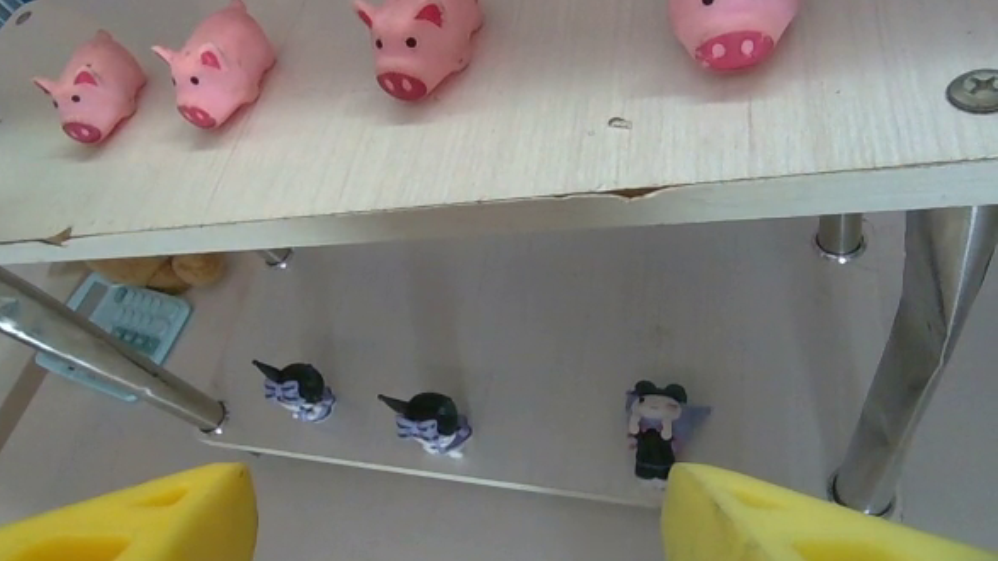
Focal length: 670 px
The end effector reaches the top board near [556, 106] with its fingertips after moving 1.1 inches right, 1.0 inches up and 4.7 inches forward.
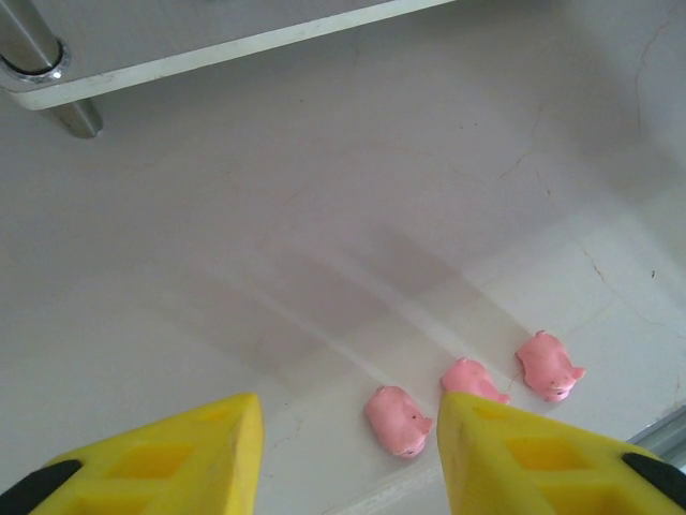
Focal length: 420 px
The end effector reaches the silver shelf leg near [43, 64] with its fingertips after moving 5.9 inches left, 2.7 inches up and 6.1 inches forward.
